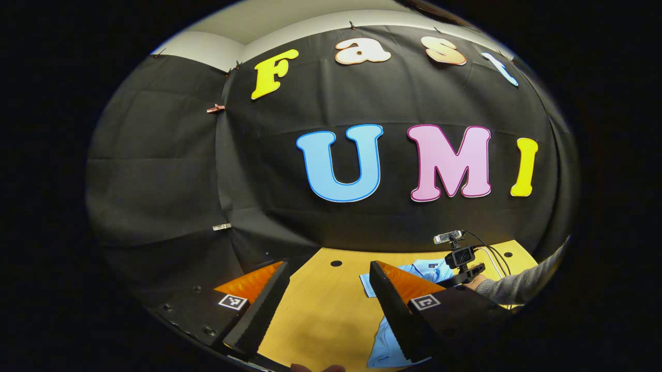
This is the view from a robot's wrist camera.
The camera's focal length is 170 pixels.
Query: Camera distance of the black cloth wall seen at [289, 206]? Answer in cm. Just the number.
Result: 73.2
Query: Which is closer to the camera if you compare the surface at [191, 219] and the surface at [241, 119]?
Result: surface at [191, 219]
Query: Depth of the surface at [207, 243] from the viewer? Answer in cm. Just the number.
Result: 60.9
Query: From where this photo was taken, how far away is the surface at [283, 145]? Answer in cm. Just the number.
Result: 67.6
